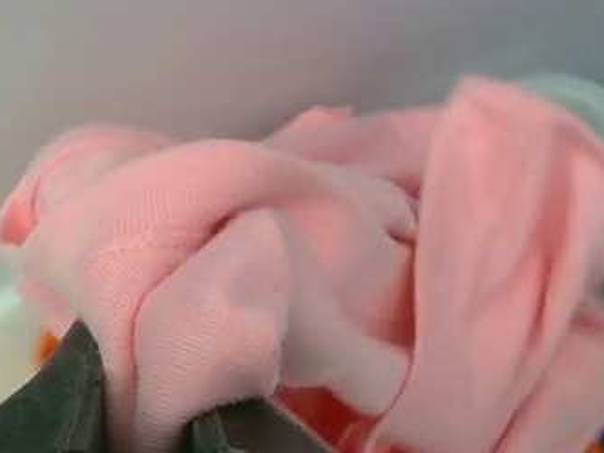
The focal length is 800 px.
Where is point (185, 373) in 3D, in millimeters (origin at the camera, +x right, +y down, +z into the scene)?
(-14, 18, 95)

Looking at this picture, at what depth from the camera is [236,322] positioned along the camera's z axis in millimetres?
98

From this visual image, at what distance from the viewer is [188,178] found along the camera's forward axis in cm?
12.4

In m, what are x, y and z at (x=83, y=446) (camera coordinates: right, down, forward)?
(-0.023, 0.023, 0.081)

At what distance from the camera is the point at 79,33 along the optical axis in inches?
10.98

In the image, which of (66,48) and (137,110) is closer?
(66,48)

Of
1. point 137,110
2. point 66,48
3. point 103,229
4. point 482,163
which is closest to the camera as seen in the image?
point 103,229

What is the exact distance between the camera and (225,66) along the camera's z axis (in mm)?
324

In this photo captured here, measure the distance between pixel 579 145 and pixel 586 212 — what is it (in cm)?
1.9

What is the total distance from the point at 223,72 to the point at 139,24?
0.050m

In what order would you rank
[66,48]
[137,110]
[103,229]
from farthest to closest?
[137,110] → [66,48] → [103,229]

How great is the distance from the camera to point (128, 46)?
29.3cm

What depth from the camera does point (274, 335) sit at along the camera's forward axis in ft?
0.330

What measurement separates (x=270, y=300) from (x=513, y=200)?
0.125m

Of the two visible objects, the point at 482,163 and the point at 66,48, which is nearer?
the point at 482,163

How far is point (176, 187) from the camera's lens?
0.122 metres

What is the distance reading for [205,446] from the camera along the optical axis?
0.086 meters

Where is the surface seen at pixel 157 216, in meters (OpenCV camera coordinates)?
(-0.022, -0.001, 0.118)

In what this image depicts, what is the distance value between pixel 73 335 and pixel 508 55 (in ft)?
1.037

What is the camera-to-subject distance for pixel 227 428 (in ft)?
0.295

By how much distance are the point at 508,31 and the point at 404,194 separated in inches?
7.76

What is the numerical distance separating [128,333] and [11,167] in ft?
0.827
